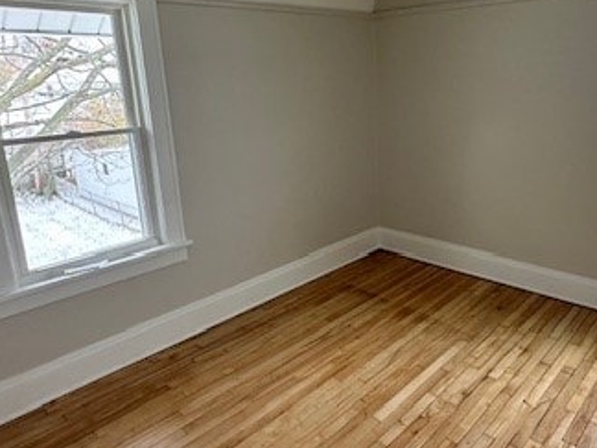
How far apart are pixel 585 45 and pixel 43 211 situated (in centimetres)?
306

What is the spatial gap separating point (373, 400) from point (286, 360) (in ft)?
1.92

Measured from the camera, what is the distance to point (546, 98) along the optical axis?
2745mm

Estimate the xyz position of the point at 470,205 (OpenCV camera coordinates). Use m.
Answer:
(1.31, -0.14, 3.39)

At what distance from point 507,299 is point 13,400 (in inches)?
109

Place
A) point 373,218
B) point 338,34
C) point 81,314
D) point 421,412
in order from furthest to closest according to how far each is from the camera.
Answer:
1. point 373,218
2. point 338,34
3. point 81,314
4. point 421,412

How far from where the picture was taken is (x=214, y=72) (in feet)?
9.46

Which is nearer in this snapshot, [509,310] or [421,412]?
[421,412]

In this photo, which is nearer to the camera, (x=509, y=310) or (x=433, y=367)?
(x=433, y=367)

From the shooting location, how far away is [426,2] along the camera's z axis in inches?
126

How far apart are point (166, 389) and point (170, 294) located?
571mm

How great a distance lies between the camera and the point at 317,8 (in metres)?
3.23

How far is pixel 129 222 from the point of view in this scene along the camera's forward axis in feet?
9.40

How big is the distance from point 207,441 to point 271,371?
503 millimetres

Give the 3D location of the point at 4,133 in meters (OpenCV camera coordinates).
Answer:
(-1.28, -0.42, 2.36)

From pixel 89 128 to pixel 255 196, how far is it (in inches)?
41.8

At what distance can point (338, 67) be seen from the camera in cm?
347

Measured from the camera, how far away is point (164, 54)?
268 centimetres

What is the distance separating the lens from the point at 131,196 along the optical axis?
2.84 m

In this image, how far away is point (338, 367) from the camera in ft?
8.55

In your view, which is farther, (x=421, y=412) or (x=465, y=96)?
(x=465, y=96)

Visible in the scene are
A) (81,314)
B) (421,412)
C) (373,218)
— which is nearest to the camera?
(421,412)

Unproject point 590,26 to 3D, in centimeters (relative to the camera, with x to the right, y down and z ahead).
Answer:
(171, -115, 243)
